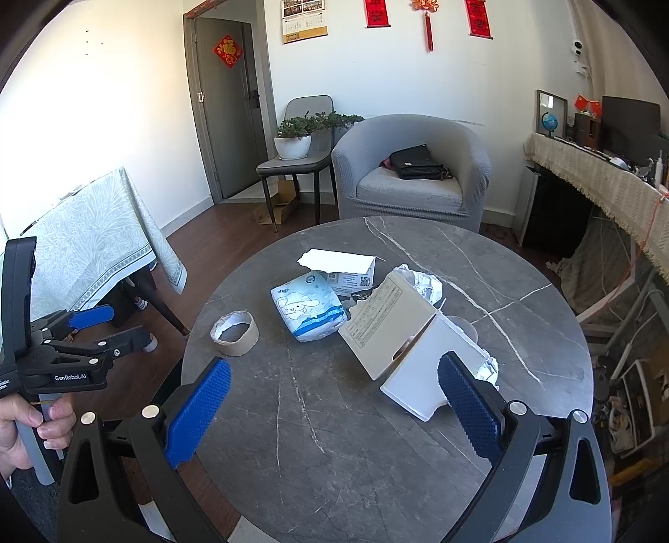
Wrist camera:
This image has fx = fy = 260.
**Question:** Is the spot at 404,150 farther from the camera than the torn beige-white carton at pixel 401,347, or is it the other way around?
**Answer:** The spot at 404,150.

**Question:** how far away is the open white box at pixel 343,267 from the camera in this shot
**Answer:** 251 millimeters.

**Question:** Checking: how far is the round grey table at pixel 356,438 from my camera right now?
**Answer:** The camera is 170 millimeters from the round grey table at pixel 356,438.

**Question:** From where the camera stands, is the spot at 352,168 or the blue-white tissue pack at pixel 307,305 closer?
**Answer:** Pretty sure it's the blue-white tissue pack at pixel 307,305.

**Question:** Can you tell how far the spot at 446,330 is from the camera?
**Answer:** 158 millimeters or so.

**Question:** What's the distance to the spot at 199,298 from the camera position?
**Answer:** Looks like 1144 millimeters.

